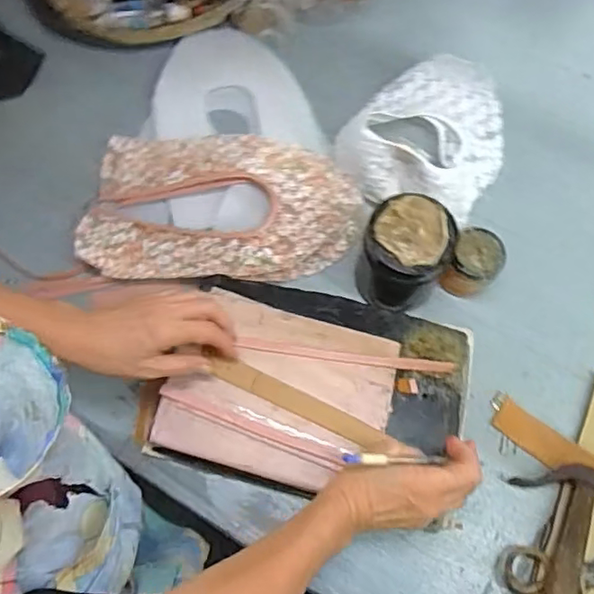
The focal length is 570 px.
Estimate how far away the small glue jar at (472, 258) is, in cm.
63.8
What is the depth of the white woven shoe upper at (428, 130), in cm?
68.3
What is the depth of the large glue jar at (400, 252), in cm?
61.0
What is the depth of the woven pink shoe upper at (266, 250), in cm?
68.3
